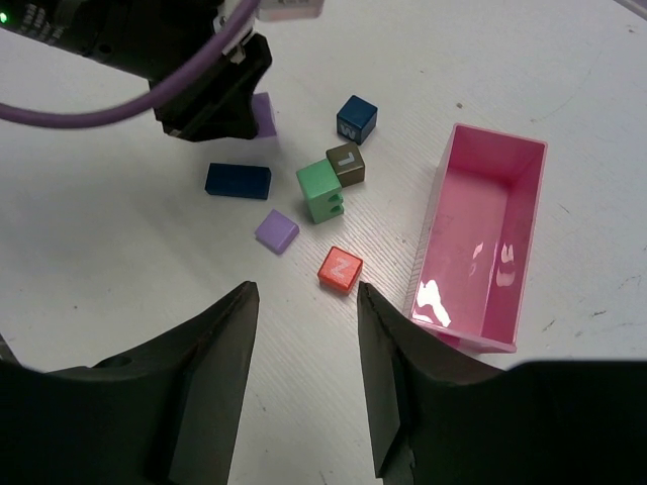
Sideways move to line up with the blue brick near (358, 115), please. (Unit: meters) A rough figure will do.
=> From here, 0.04 m right.
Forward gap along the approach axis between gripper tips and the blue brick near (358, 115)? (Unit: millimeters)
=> 252 mm from the fingertips.
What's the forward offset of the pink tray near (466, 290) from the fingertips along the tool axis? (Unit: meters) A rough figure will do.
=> Estimated 0.11 m.
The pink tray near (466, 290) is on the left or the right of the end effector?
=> The pink tray near (466, 290)? right.
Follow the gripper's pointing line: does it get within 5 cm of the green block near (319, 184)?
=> No
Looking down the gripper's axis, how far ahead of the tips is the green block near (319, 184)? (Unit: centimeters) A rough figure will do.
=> Around 16 cm to go.
